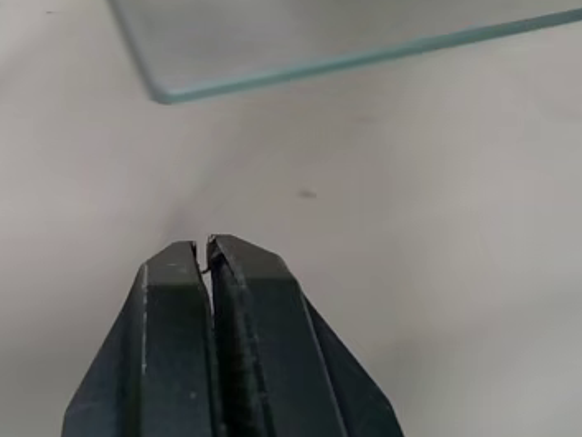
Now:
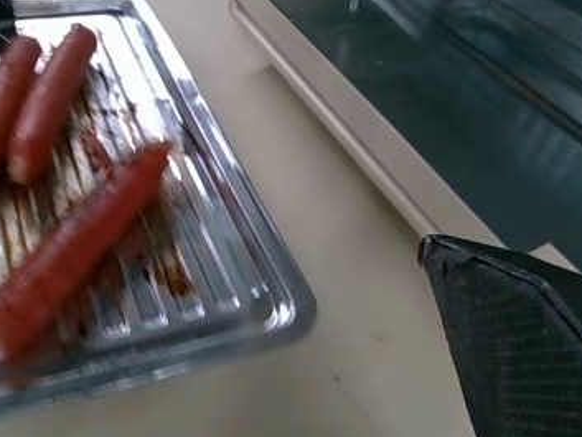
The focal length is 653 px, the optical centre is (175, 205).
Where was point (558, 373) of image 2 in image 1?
on the gripper
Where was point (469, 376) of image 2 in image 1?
on the gripper
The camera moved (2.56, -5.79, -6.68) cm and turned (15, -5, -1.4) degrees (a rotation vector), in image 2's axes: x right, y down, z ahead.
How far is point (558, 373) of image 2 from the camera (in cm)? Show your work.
Same point in image 1: it moves with the camera, so can't triangulate
Estimated depth ≈ 6.9 cm
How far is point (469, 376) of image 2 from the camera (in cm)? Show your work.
Same point in image 1: it moves with the camera, so can't triangulate
Estimated depth ≈ 8.8 cm
